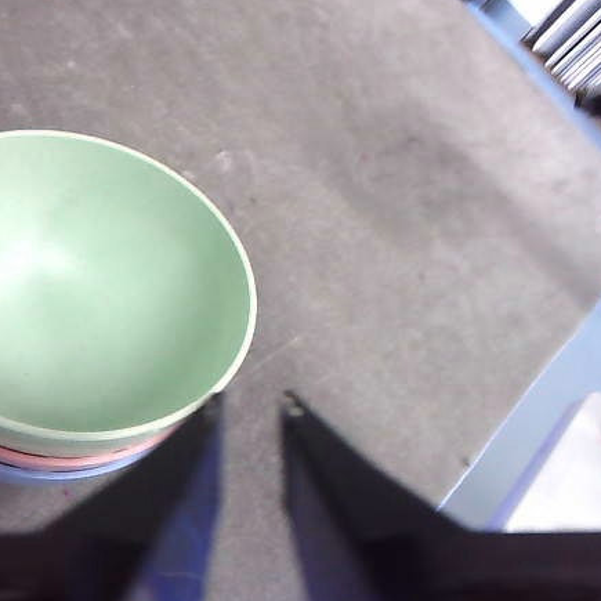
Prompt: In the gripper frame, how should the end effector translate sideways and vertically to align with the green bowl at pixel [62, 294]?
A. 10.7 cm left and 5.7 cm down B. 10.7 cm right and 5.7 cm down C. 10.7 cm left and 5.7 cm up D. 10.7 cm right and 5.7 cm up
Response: A

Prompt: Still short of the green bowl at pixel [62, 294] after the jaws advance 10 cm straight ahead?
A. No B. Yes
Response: B

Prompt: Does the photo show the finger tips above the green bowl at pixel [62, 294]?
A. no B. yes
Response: A

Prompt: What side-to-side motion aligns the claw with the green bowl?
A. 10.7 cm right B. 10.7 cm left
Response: B

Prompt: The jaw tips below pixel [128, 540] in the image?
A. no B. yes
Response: A

